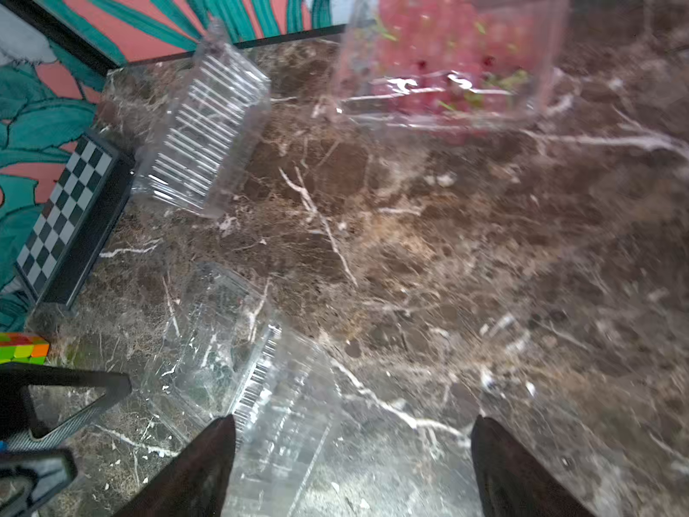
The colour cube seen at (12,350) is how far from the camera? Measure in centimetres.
42.8 centimetres
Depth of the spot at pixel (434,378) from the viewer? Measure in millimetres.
242 millimetres
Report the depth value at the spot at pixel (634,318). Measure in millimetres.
201 millimetres
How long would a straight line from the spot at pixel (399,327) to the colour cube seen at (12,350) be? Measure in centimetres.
56.4 centimetres
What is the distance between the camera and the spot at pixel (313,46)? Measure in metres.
0.375 metres
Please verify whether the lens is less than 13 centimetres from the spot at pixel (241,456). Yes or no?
no
